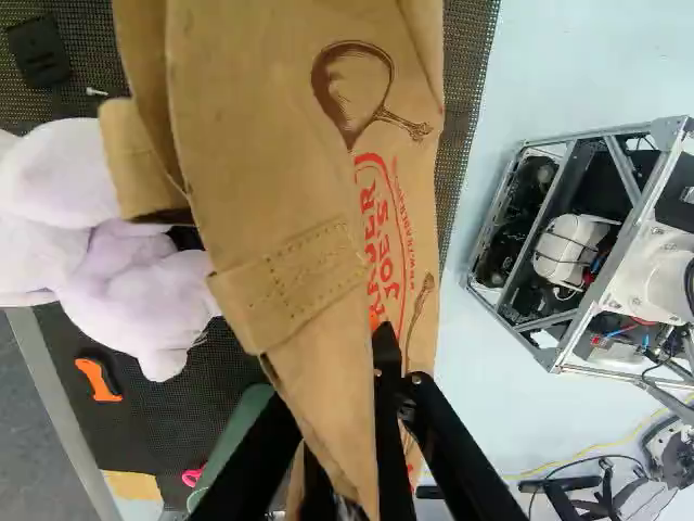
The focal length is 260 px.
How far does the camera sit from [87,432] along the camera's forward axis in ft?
1.530

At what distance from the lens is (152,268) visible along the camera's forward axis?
26.0 centimetres

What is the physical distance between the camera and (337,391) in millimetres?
97

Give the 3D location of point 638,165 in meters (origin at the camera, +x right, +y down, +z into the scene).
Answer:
(0.574, -0.212, 0.506)

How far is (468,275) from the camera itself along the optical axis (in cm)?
103.0

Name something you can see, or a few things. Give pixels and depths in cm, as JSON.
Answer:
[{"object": "lilac rounded toy", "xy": [130, 283], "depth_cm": 24.3}]

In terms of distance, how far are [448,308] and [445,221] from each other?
871 mm

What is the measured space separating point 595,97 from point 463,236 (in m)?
0.655

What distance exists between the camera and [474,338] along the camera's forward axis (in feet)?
3.958

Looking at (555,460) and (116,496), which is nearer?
(116,496)

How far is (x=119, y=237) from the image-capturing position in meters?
0.242

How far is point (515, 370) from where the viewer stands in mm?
1287

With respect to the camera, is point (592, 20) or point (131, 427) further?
point (592, 20)

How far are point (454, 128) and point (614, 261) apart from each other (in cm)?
45.3

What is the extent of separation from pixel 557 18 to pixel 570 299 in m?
0.906

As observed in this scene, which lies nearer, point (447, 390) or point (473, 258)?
point (473, 258)

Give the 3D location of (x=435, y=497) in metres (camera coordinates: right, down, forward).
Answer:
(0.481, 1.386, 1.546)

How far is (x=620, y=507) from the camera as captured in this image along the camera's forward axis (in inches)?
63.37
